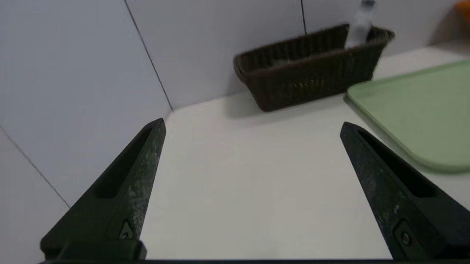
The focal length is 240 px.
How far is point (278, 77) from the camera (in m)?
0.44
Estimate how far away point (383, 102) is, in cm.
40.3
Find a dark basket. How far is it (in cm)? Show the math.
Pixel: (312, 67)
Edge pixels: (245, 85), (386, 46)
Apparent size = sqrt((386 - 245)^2 + (85 - 46)^2) = 146 px
Physical size ≈ 25.4 cm
Distance = focal length * physical size / apparent size = 240 * 25.4 / 146 = 41.8 cm
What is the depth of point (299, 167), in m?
0.33
